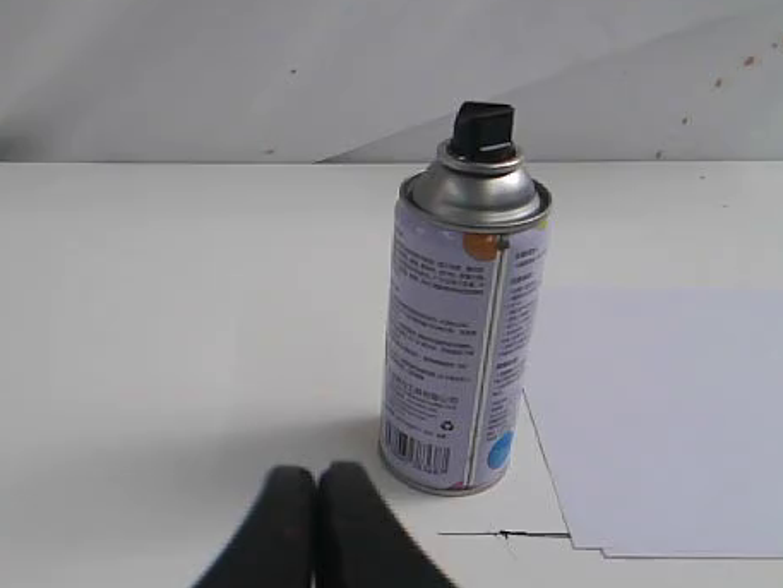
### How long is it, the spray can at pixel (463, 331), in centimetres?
Roughly 16.5 cm.

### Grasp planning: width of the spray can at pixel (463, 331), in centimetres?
Roughly 5.7 cm.

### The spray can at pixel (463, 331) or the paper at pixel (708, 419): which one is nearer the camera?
The spray can.

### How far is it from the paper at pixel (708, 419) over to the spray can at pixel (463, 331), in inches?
Roughly 6.8 in.

